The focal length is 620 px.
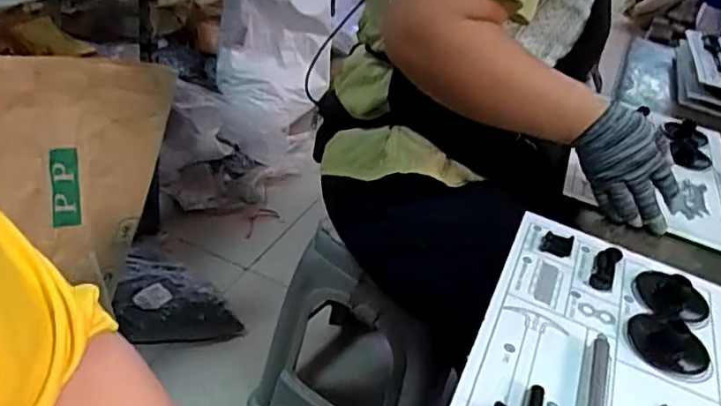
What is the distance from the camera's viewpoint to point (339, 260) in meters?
1.03

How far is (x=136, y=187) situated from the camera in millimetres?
1141

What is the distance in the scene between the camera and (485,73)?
775 millimetres

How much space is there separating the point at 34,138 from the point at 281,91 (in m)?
1.19

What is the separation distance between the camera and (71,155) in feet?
3.29

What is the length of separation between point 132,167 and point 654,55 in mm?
1163

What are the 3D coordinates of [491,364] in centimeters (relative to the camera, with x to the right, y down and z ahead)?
(10.7, 13.3, 50.6)

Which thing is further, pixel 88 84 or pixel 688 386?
pixel 88 84

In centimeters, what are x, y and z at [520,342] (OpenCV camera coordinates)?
(13.9, 12.1, 53.6)

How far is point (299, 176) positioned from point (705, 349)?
1.58m

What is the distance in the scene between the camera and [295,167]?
205.7 cm

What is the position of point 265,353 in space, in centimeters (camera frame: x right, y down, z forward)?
(-20.8, 32.8, 134.2)

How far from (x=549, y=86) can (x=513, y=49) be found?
9.1 cm

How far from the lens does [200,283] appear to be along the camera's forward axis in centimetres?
143.1

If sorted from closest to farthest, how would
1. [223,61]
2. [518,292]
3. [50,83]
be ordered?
[518,292], [50,83], [223,61]

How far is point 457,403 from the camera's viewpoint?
465mm

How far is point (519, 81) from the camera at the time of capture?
2.605 ft

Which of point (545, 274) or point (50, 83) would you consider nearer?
point (545, 274)

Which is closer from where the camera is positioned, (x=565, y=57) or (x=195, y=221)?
(x=565, y=57)

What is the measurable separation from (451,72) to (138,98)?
62.1cm

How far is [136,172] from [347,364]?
0.65 meters

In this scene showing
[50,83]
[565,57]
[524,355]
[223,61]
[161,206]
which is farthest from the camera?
[223,61]

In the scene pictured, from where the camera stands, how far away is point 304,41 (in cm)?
218.3
